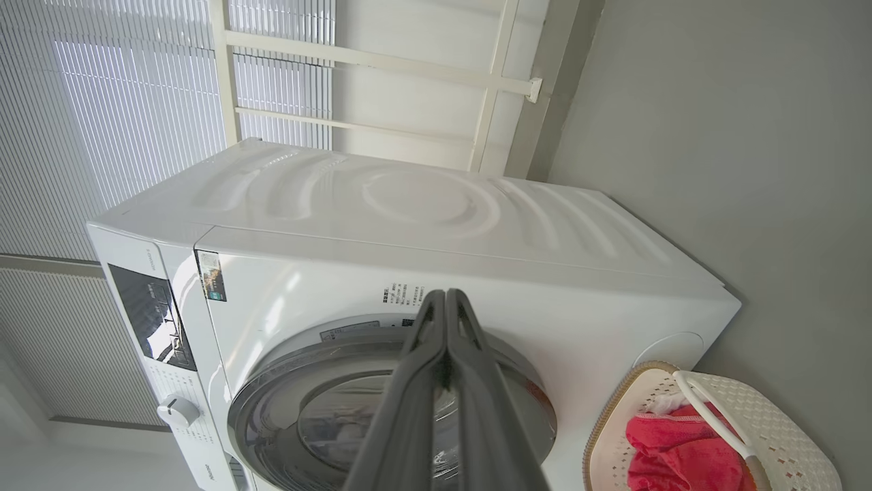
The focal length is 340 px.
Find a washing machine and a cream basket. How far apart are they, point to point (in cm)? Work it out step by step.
Washing machine: pixel (276, 256), depth ~ 36.5 cm
Cream basket: pixel (788, 464), depth ~ 29.0 cm
Difference in the image plane ~ 53.7 cm
Depth difference = 36.5 - 29.0 = 7.5 cm
Distance = sqrt(difference in the image plane**2 + depth difference**2) = sqrt(53.7**2 + 7.5**2) = 54.2 cm
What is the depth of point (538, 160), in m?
1.030
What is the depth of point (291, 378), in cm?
39.8
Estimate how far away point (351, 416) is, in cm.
47.1
